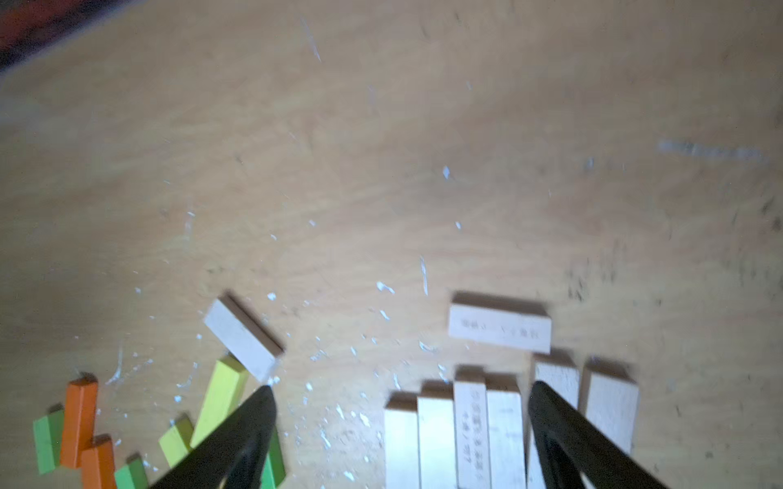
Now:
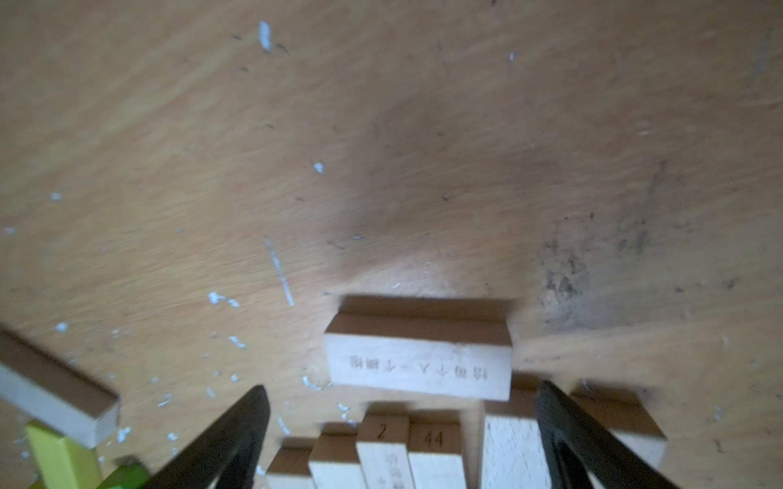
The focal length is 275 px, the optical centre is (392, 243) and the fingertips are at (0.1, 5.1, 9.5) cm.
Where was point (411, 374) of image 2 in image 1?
[496, 332]
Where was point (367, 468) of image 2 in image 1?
[457, 403]
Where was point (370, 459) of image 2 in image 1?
[461, 395]
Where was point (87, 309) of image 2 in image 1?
[295, 286]
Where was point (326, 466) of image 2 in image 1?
[430, 401]
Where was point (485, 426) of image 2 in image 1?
[536, 371]
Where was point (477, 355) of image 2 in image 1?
[533, 322]
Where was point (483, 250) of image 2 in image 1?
[534, 273]
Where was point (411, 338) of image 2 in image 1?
[498, 310]
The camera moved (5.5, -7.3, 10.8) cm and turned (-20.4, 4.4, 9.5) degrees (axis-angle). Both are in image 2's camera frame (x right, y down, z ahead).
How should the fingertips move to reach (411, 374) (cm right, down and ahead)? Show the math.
Match in image 1: (496, 332)
Lens distortion: small
With the camera's turn undone = (496, 332) rotated by (20.4, -4.4, -9.5) degrees = (474, 215)
Shift in y = 215 − 374 = -159 px
Pixels from centre = 215 − 243 = -28 px
Depth = (focal length × move down − pixels from centre × move ahead) ÷ shift = (275 × (-7.3) − (-28) × 10.8) ÷ (-159) = (-2007.5 − (-302.4)) ÷ (-159) = -1705.1 ÷ (-159) = 10.7 cm
Right of the camera ≈ 0.7 cm
Down from the camera ≈ 4.8 cm
From the fingertips = (right, down, depth) − fingertips = (0.7, 4.8, 10.7) − (0.1, 5.1, 9.5) = (0.6, -0.3, 1.2) cm
Is that point where the fingertips would close? maybe
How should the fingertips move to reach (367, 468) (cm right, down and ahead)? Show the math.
Match in image 1: (457, 403)
Lens distortion: small
With the camera's turn undone = (457, 403) rotated by (20.4, -4.4, -9.5) degrees = (443, 280)
Shift in y = 280 − 468 = -188 px
Pixels from centre = 280 − 243 = 37 px
Depth = (focal length × move down − pixels from centre × move ahead) ÷ shift = (275 × (-7.3) − 37 × 10.8) ÷ (-188) = (-2007.5 − 399.6) ÷ (-188) = -2407.1 ÷ (-188) = 12.8 cm
Right of the camera ≈ -1.2 cm
Down from the camera ≈ 9.8 cm
From the fingertips = (right, down, depth) − fingertips = (-1.2, 9.8, 12.8) − (0.1, 5.1, 9.5) = (-1.3, 4.7, 3.3) cm
Is that point where the fingertips would close? no
